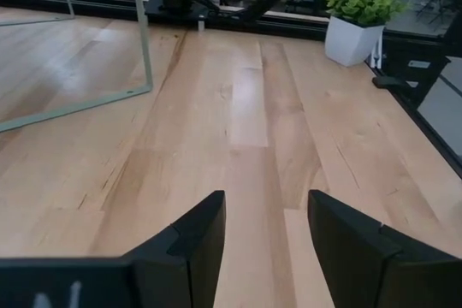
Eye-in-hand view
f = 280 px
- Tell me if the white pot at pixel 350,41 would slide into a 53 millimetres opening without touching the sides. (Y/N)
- N
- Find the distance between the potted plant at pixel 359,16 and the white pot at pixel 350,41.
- 38 millimetres
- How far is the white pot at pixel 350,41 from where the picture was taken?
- 446 millimetres
